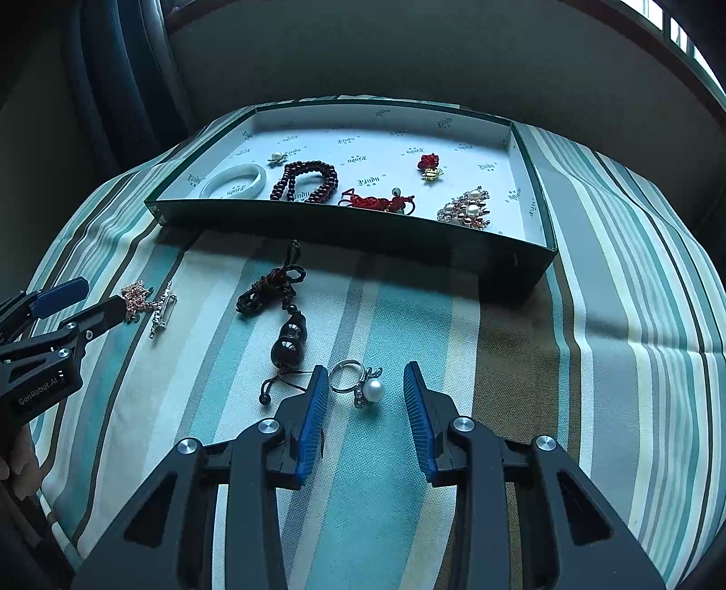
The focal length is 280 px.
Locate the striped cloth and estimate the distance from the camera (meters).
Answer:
(590, 318), 0.138 meters

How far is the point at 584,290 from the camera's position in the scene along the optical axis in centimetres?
15.0

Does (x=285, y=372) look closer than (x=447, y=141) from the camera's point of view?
Yes

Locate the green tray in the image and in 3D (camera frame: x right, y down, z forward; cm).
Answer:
(363, 227), at (-0.1, -4.4, 15.6)

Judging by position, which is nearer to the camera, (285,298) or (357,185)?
(285,298)

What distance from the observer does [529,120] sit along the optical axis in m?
0.51

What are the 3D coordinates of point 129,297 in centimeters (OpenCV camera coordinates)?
(-19.1, -0.5, 16.3)

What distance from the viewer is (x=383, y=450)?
11.4 centimetres

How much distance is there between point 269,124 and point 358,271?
0.29 meters

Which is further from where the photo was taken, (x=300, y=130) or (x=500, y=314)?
(x=300, y=130)

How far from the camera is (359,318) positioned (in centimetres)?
15.1

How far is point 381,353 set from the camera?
14.0 cm

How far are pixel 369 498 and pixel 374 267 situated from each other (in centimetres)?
12.8

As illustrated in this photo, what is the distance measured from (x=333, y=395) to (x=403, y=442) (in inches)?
1.59

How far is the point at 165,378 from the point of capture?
0.14 m

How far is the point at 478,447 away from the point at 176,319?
0.616 feet

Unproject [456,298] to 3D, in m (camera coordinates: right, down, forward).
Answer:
(0.052, -0.003, 0.153)

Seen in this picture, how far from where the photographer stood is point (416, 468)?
109 mm

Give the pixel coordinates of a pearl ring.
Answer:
[361, 386]

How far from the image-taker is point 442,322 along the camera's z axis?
0.15 meters
